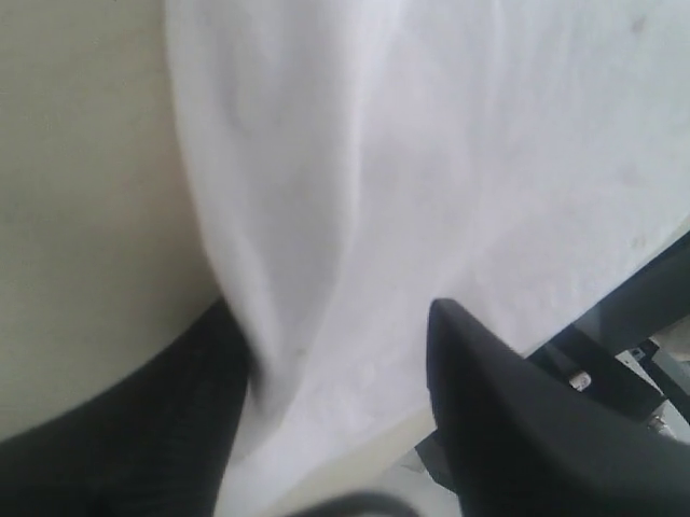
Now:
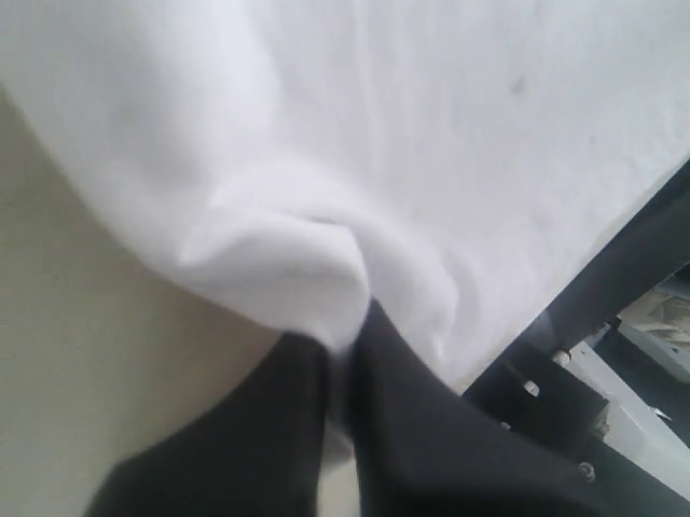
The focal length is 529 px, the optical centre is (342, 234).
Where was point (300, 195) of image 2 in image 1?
[413, 89]
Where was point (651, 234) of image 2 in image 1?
out of view
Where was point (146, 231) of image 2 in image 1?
[262, 92]
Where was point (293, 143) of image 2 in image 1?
[414, 31]
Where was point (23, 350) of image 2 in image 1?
[130, 195]
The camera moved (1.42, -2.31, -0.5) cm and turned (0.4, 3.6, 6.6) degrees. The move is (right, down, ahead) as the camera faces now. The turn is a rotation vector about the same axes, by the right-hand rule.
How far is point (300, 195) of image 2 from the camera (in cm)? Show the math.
Same point in image 1: (413, 89)
Lens distortion: small
Without the rotation = (413, 89) rotated by (-0.4, -3.6, -6.6) degrees = (363, 88)
Parallax in y = 88 - 195 = -107 px
Pixels from centre = 88 - 234 = -146 px
Depth = (focal length * move down - pixels from centre * move ahead) / parallax = (529 * (-2.31) - (-146) * (-0.5)) / (-107) = (-1221.99 - 73) / (-107) = -1294.99 / (-107) = 12.1 cm
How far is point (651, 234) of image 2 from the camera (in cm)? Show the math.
Same point in image 1: out of view, so can't triangulate
Depth by eye ~ 41.3 cm
